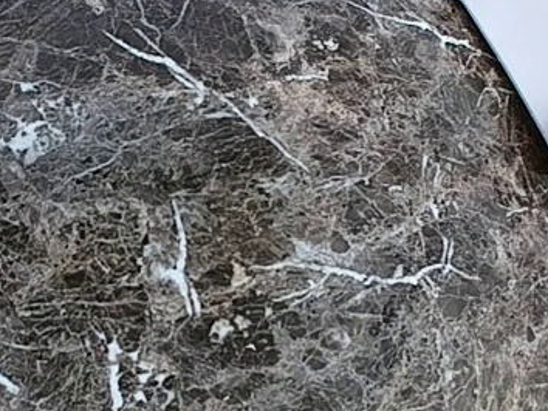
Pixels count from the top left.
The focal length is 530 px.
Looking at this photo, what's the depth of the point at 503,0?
507 millimeters
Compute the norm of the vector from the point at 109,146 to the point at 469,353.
329 millimeters
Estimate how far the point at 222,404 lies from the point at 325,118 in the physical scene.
224 millimeters
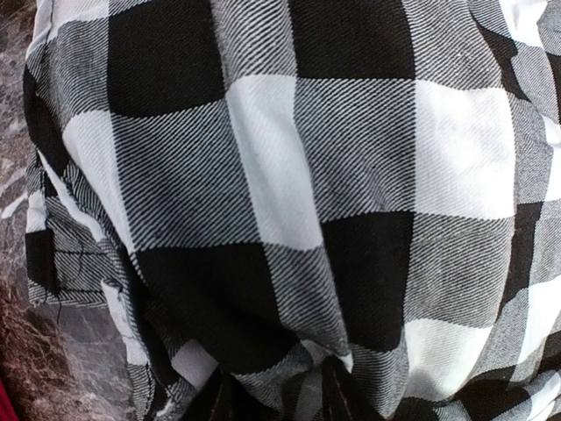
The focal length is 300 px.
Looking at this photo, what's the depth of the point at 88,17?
80 millimeters
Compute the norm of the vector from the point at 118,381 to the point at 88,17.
136 millimeters
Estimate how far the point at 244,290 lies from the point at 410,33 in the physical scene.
104 millimeters
